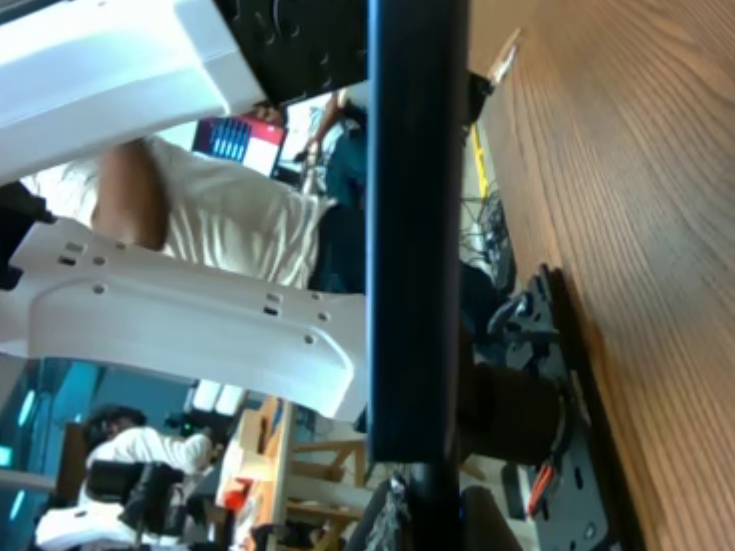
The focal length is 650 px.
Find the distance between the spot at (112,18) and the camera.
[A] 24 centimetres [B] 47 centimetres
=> A
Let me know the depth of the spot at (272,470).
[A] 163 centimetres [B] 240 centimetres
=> A
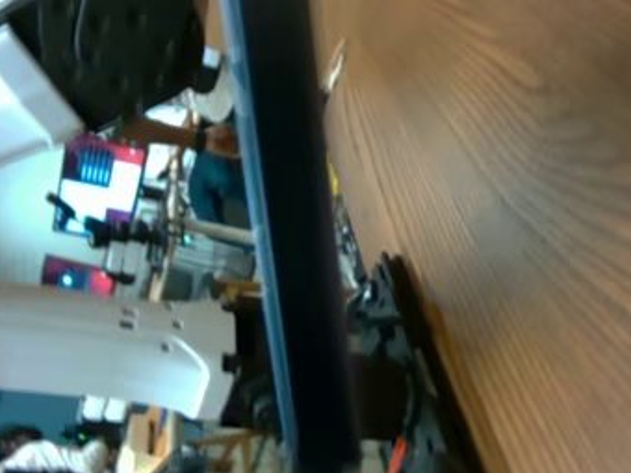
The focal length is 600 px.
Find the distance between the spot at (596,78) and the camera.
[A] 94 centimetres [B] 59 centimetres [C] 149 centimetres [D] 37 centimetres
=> D
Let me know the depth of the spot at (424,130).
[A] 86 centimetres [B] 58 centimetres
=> B
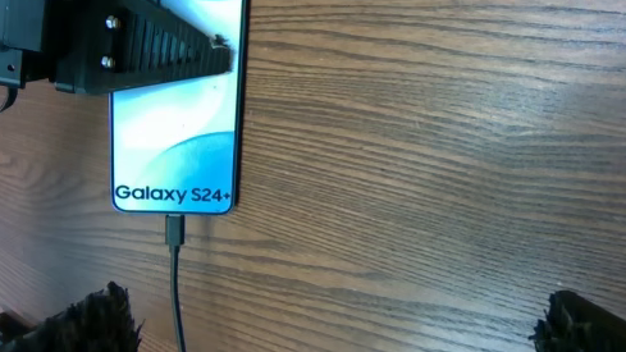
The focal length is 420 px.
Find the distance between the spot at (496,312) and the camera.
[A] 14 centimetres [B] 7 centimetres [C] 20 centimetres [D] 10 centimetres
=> C
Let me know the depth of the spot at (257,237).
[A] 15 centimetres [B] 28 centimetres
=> B
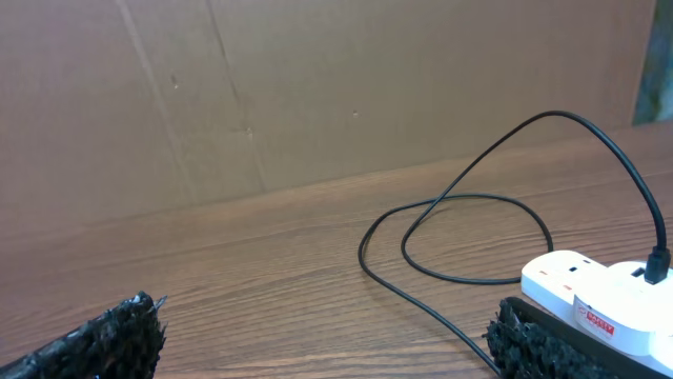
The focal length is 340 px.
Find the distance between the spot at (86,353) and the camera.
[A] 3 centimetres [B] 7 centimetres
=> B
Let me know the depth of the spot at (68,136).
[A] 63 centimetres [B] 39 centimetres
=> A
